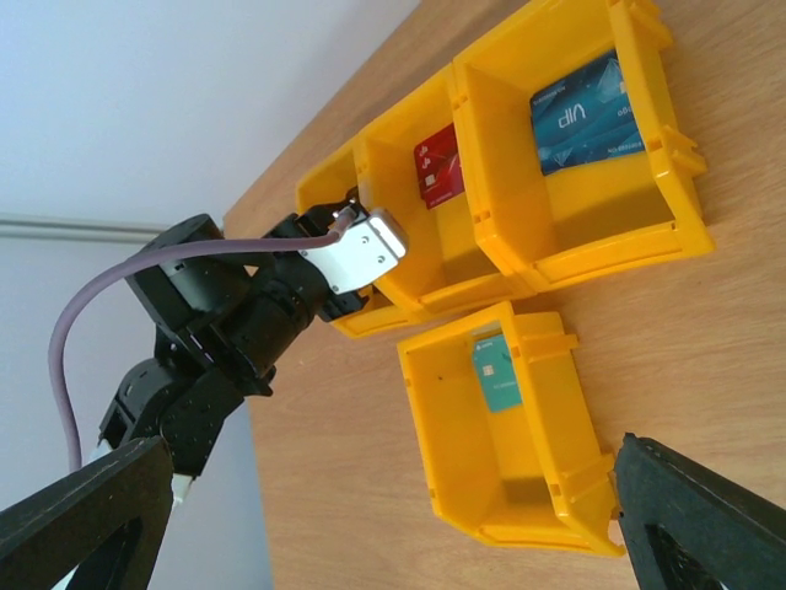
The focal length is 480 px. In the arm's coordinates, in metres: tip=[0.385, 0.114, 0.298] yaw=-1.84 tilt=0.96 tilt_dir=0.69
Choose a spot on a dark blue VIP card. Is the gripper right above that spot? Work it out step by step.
Dark blue VIP card: pixel (582, 116)
Going straight down, the gripper lands at: (768, 360)
Error right in the picture ~ -0.102 m
Error up in the picture ~ 0.172 m
Picture right, in the arm's axes = (cos(yaw), sin(yaw)) = (cos(-1.84), sin(-1.84)) = (-0.266, -0.964)
Picture up, in the arm's axes = (-sin(yaw), cos(yaw)) = (0.964, -0.266)
Move = error right * picture right + error up * picture up = -0.102 * (-0.266, -0.964) + 0.172 * (0.964, -0.266) = (0.193, 0.053) m
New position = tip + move = (0.385, 0.114) + (0.193, 0.053) = (0.578, 0.167) m
Distance to move = sqrt(0.193**2 + 0.053**2) = 0.200 m
Lined up (within 0.02 m)? 0.200 >= 0.02, so no
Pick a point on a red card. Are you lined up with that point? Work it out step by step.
Red card: pixel (437, 162)
Going straight down, the gripper lands at: (768, 360)
Error right in the picture ~ -0.235 m
Error up in the picture ~ 0.165 m
Picture right, in the arm's axes = (cos(yaw), sin(yaw)) = (cos(-1.84), sin(-1.84)) = (-0.266, -0.964)
Picture up, in the arm's axes = (-sin(yaw), cos(yaw)) = (0.964, -0.266)
Move = error right * picture right + error up * picture up = -0.235 * (-0.266, -0.964) + 0.165 * (0.964, -0.266) = (0.222, 0.183) m
New position = tip + move = (0.385, 0.114) + (0.222, 0.183) = (0.607, 0.297) m
Distance to move = sqrt(0.222**2 + 0.183**2) = 0.288 m
Lined up (within 0.02 m)? 0.288 >= 0.02, so no
